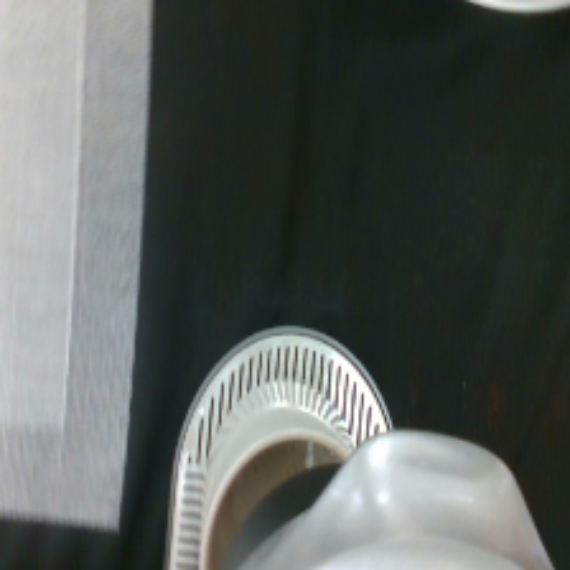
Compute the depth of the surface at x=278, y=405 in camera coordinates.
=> about 38.2 centimetres
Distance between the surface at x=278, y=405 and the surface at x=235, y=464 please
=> about 7.0 centimetres
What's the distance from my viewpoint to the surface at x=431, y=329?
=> about 43.3 centimetres
